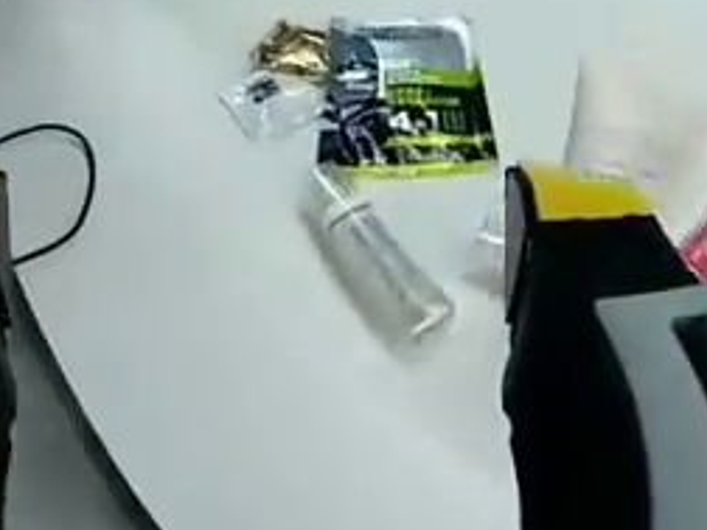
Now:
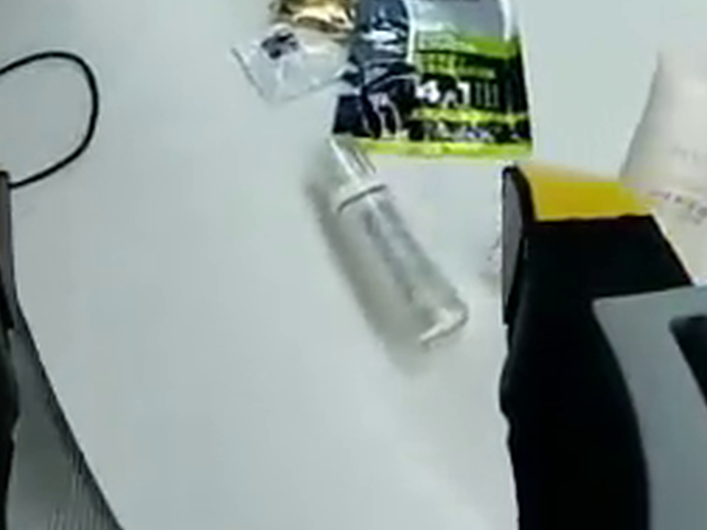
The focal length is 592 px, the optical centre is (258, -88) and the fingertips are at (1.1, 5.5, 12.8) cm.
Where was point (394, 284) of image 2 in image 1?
[386, 288]
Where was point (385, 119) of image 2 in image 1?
[363, 148]
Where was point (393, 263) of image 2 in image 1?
[382, 269]
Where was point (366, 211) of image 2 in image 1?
[353, 227]
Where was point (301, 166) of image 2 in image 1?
[291, 195]
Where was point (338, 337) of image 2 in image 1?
[334, 344]
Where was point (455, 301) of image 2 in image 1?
[441, 298]
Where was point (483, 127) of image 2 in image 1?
[453, 149]
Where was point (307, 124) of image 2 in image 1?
[292, 158]
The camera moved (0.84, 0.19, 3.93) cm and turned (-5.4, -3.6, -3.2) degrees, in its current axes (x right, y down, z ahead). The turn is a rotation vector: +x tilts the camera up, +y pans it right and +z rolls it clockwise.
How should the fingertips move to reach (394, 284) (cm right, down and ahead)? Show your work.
In image 1: (386, 288)
Lens distortion: too large to triangulate
Depth ≈ 23.9 cm
Right of the camera ≈ 6.6 cm
Down from the camera ≈ 18.0 cm
From the fingertips = (right, down, depth) - fingertips = (6.6, 18.0, 23.9) - (1.1, 5.5, 12.8) = (5.5, 12.5, 11.1) cm
Would closing now pinch that exact spot? no
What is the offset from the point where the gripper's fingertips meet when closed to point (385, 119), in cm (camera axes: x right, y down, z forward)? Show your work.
In image 1: (363, 148)
Lens distortion: too large to triangulate
Depth ≈ 32.8 cm
Right of the camera ≈ 7.5 cm
Down from the camera ≈ 12.2 cm
From the fingertips = (right, down, depth) - fingertips = (7.5, 12.2, 32.8) - (1.1, 5.5, 12.8) = (6.4, 6.7, 20.0) cm
Would closing now pinch that exact spot? no
